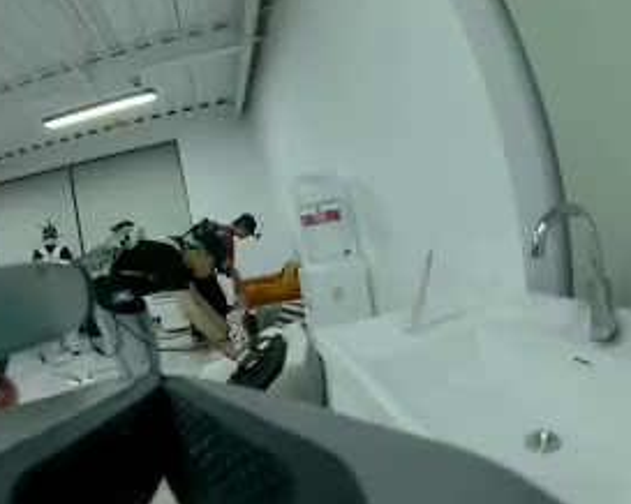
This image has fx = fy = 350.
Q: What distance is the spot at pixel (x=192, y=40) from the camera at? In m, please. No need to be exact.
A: 2.6 metres.
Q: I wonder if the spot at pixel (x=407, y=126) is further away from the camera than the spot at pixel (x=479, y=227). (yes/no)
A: Yes.
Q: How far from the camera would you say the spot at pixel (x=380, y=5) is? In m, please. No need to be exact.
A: 1.1 metres.
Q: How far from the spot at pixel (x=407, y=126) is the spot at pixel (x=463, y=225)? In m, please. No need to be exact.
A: 0.4 metres.
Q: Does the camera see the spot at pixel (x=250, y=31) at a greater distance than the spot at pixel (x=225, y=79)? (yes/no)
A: No.
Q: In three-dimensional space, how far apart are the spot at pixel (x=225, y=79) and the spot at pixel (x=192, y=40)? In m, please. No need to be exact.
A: 1.1 metres.
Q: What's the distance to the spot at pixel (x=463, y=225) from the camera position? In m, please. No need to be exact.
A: 1.1 metres.
